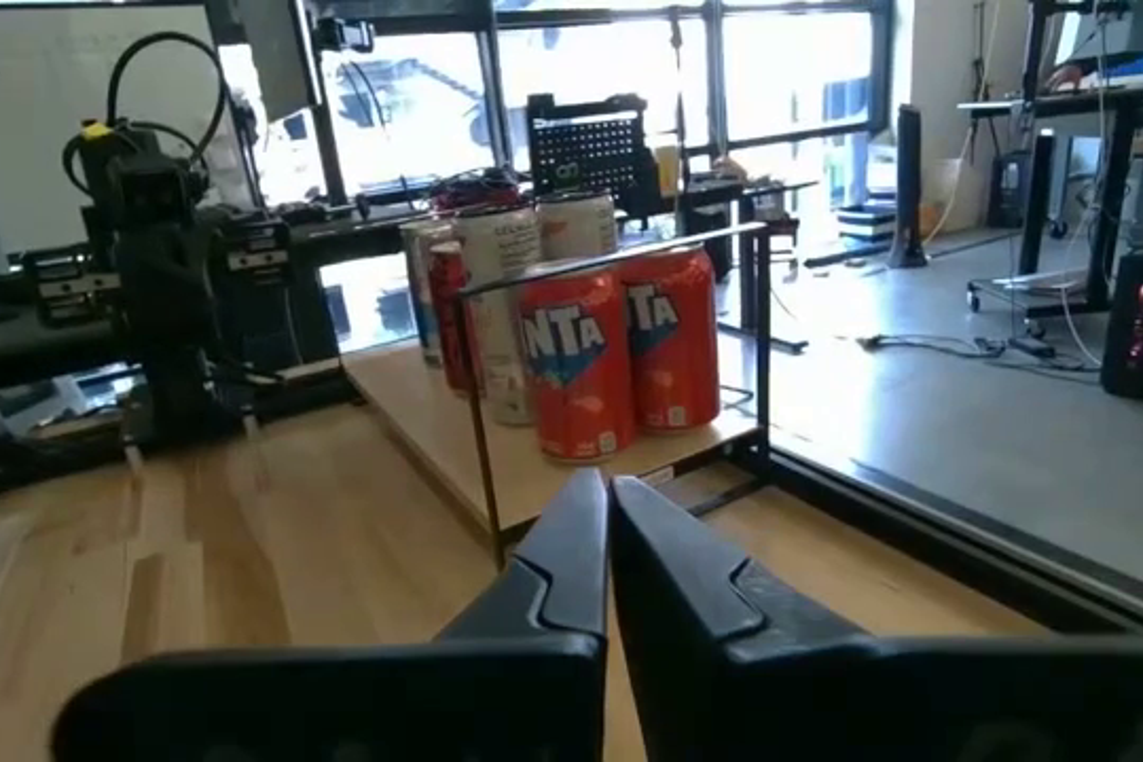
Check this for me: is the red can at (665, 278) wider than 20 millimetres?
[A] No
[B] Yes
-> B
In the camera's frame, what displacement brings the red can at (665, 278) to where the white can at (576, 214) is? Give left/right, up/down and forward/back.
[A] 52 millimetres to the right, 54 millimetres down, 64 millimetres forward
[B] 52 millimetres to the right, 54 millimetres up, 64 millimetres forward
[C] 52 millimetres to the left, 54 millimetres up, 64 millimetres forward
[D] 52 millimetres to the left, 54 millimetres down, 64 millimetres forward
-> C
